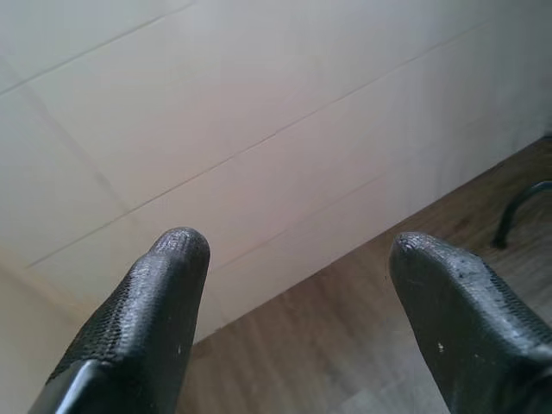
A string stretched from pixel column 313, row 207 to pixel column 192, row 47 would measure 45.5 cm.
Pixel column 473, row 114 has a depth from the camera of 88.9 cm.
The camera is separated from pixel column 313, row 207 by 83.5 cm.
Depth comparison of pixel column 435, row 214 and pixel column 412, row 385: the farther is pixel column 435, row 214.
The camera sees pixel column 84, row 19 at a depth of 42.9 cm.
Of pixel column 326, row 371 and pixel column 192, row 47, nearest the camera position is pixel column 192, row 47.
